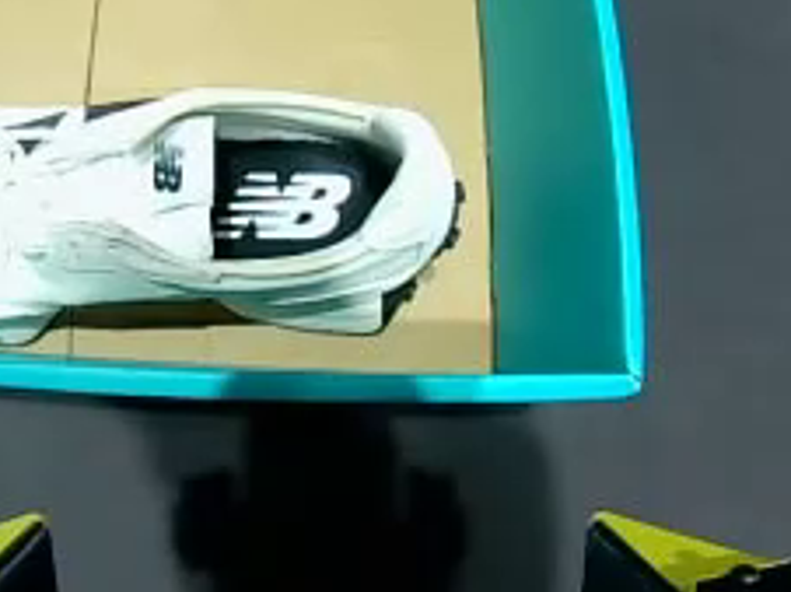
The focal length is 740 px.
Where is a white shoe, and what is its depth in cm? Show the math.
Position in the image: (131, 211)
Endpoints: (135, 103), (137, 303)
Size in pixels = sqrt((137 - 135)**2 + (303 - 103)**2) = 200 px
Physical size ~ 7.4 cm
Distance from the camera = focal length * physical size / size in pixels = 740 * 7.4 / 200 = 27.4 cm
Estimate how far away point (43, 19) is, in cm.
36.9
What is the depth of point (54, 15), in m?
0.37
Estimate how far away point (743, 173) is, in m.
0.40
